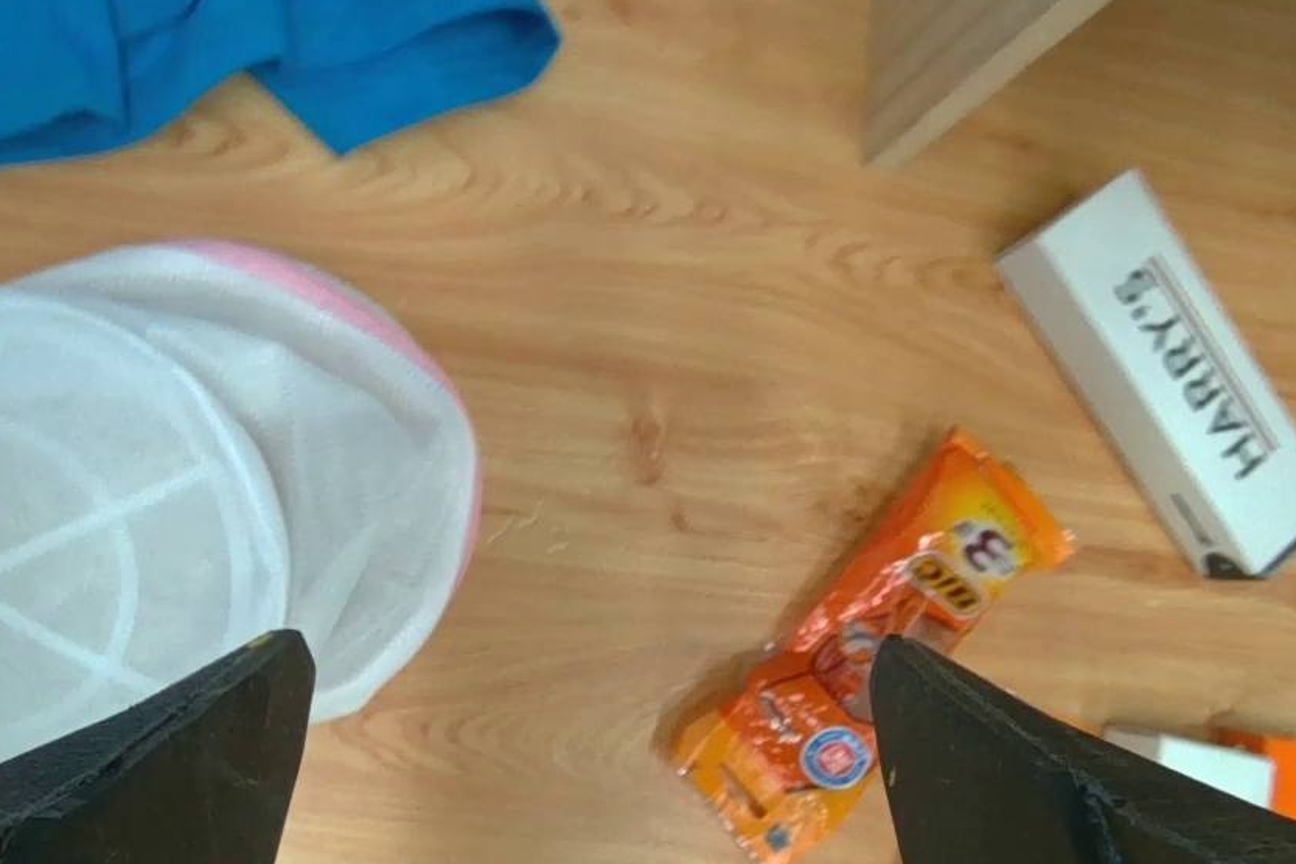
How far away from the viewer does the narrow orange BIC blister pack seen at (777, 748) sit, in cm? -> 36.9cm
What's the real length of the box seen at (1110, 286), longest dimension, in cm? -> 16.7cm
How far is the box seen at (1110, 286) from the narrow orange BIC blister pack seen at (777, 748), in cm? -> 22.8cm
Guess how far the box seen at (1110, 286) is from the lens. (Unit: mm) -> 402mm
